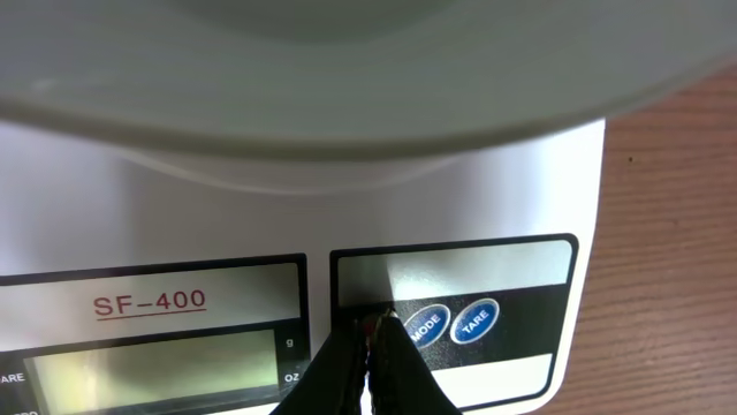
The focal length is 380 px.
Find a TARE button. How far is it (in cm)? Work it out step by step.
Pixel: (475, 319)
Opposite edges: (454, 342), (495, 301)
Size in pixels = √((495 − 454)² + (342 − 301)²) = 58 px
Real size ≈ 1.6 cm
Distance from the camera = focal length × real size ÷ size in pixels = 380 × 1.6 ÷ 58 = 10.5 cm
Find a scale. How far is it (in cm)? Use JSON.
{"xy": [174, 219], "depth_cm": 7.8}
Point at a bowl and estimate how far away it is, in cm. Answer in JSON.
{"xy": [347, 58], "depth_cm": 8.5}
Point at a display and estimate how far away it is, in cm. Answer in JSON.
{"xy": [151, 369], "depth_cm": 8.6}
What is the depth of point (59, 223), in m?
0.074
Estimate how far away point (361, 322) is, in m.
0.094
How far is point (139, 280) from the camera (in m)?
0.080
